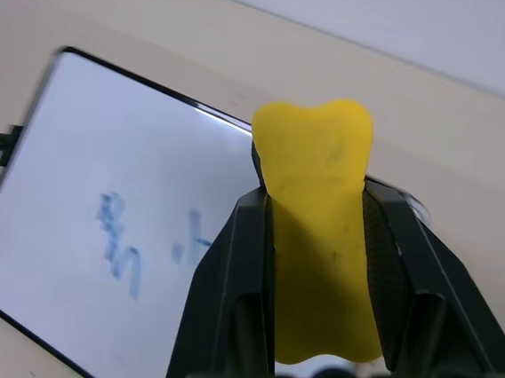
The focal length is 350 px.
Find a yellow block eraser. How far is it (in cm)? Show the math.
Location: (318, 226)
Endpoints: (311, 107), (322, 353)
Apparent size = √((322 - 311)² + (353 - 107)²) = 246 px
Actual size ≈ 6.5 cm
Distance from the camera = focal length · actual size / apparent size = 350 · 6.5 / 246 = 9.2 cm
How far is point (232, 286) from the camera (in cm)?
6.2
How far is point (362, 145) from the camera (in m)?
0.096
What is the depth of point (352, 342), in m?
0.089
